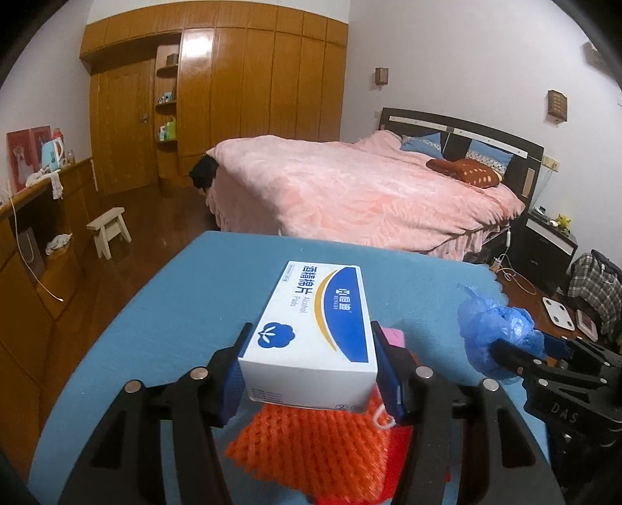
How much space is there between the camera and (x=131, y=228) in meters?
1.557

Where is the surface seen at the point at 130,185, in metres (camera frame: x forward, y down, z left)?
(2.443, -1.085, 2.467)

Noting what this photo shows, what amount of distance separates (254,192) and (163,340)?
586 mm

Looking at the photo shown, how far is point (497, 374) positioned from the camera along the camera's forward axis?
0.423 feet

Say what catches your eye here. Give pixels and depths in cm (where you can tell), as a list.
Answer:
- small stool (111,229): 119.8 cm
- long cabinet (23,233)
- wooden wardrobe (233,78): 204.0 cm
- pink cover (350,187): 62.9 cm
- orange foam net (311,447)
- blue cloth (187,311): 27.0 cm

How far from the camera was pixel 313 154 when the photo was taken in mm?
1252

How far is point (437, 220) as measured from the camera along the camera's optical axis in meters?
0.692

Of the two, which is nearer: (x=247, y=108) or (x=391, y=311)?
(x=391, y=311)

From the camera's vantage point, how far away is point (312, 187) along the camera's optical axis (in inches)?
23.29

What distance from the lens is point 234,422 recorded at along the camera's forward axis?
0.166 m

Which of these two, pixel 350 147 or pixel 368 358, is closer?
pixel 368 358

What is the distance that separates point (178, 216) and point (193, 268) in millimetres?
1745

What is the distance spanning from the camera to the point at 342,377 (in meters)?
0.084

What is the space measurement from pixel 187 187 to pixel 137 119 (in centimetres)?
133.5

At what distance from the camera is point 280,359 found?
87 mm

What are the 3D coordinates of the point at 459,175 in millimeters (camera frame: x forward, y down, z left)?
(1223, -567, -945)

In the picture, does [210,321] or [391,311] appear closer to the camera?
[210,321]

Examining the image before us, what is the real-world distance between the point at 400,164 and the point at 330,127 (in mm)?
2247
